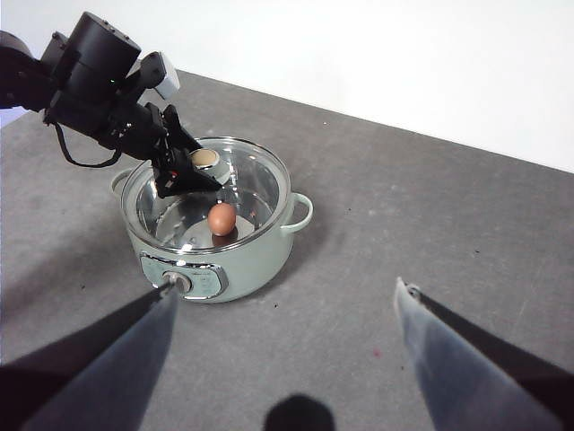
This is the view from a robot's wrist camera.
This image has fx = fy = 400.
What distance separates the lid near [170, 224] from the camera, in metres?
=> 0.645
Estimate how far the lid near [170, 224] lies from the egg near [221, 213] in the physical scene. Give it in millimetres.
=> 99
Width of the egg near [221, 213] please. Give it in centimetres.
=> 4.1
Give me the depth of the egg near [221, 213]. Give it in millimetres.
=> 603
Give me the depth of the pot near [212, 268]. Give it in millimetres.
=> 513
